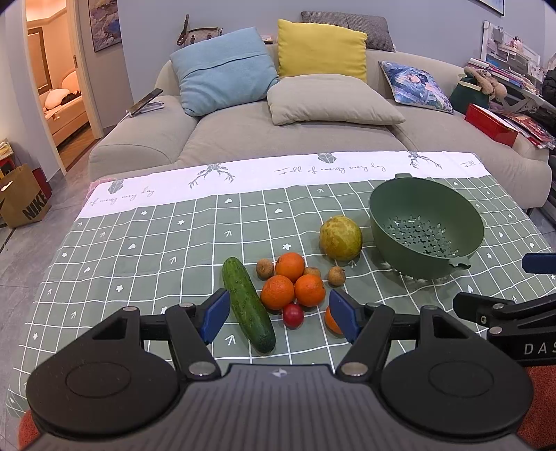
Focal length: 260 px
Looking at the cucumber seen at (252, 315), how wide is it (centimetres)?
Best guess: 3.7 cm.
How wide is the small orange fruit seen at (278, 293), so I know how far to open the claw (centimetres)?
My estimate is 4.5 cm.
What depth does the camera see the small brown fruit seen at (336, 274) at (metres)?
It's 0.348 m away.
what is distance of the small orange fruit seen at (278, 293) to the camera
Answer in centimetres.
About 31.8 cm.
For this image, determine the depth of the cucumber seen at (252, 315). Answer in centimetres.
29.4 cm.
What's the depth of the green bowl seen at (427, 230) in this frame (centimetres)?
That's 42.4 cm.
